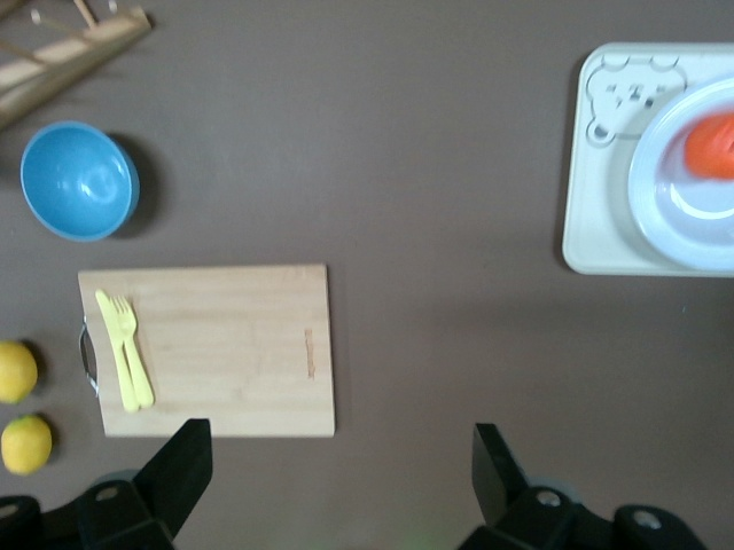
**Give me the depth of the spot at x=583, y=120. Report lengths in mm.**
528 millimeters

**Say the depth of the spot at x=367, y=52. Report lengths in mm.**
525 millimeters

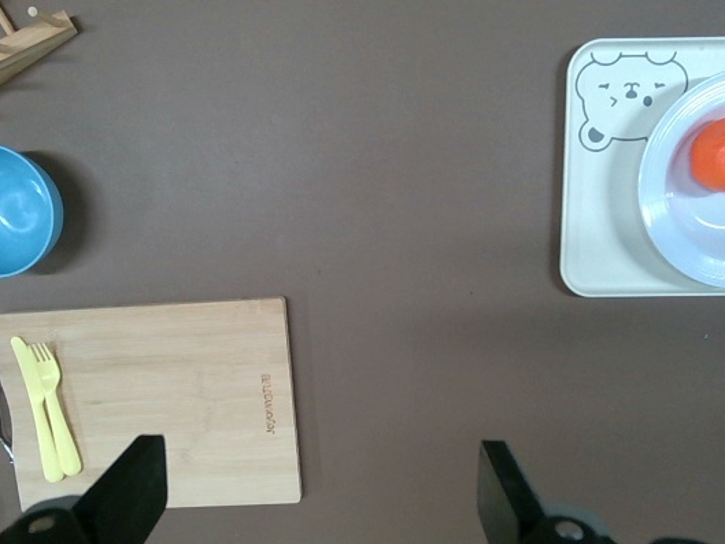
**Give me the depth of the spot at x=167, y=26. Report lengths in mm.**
548 millimeters

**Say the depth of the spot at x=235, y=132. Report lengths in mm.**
562 millimeters

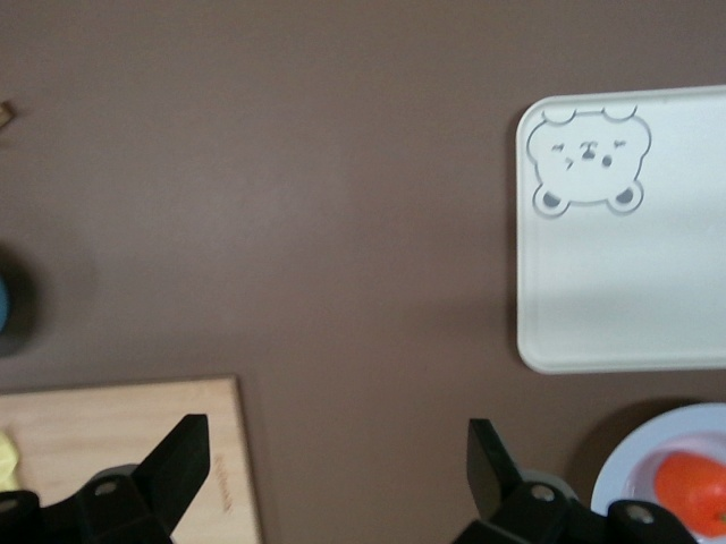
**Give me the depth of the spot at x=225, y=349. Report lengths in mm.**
471 millimeters

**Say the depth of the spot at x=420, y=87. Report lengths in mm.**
421 millimeters

